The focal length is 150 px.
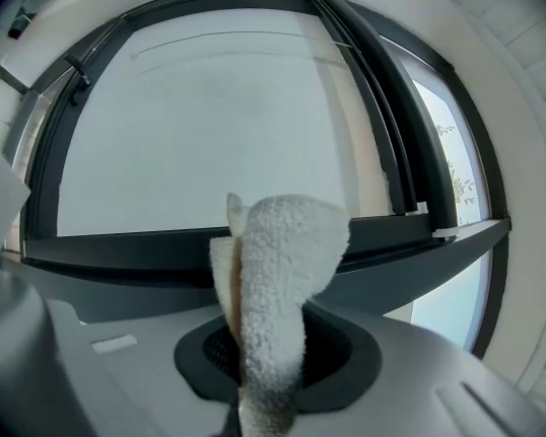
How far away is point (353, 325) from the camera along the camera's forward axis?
0.06m

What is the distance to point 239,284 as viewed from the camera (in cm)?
7.6

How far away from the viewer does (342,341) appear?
5.5 cm

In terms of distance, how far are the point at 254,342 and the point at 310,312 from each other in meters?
0.03

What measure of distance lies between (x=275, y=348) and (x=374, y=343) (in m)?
0.05

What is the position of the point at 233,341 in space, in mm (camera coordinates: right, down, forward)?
(-23, 69, 71)

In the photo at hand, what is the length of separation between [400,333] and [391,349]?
1.2 centimetres

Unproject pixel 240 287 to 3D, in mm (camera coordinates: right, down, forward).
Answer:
(-18, 36, 76)

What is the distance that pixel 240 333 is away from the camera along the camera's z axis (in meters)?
0.07

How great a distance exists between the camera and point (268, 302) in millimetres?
70

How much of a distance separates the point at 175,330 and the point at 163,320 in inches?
0.42

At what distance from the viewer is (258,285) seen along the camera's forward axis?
2.85 inches

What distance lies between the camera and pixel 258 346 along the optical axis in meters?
0.06

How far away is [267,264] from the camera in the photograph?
0.244ft

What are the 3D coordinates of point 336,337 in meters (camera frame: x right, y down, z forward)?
(0.030, 0.058, 0.059)

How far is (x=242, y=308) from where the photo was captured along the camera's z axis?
0.235 feet
